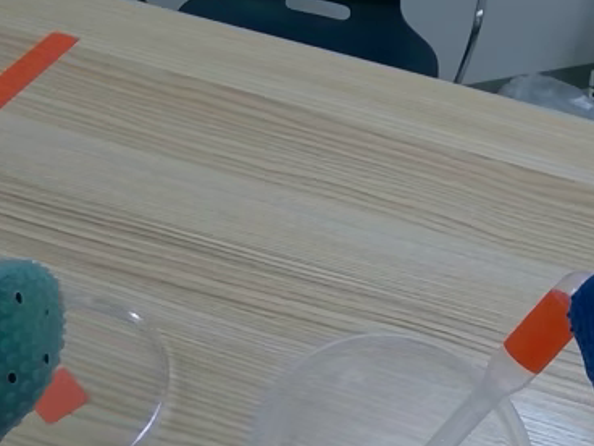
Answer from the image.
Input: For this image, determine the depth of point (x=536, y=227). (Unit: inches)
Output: The depth is 14 in.
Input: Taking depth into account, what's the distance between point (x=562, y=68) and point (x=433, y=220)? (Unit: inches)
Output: ~61 in
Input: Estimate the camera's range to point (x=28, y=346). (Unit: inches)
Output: Looks like 4 in.
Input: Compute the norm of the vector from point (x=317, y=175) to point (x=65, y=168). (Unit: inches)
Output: Straight line: 5 in.
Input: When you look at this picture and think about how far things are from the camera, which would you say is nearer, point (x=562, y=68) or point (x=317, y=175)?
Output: Point (x=317, y=175) is closest.
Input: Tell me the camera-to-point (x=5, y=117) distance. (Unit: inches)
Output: The depth is 15 in.
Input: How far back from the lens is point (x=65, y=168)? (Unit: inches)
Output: I'd estimate 14 in.
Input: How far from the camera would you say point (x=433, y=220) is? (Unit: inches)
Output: I'd say 14 in.
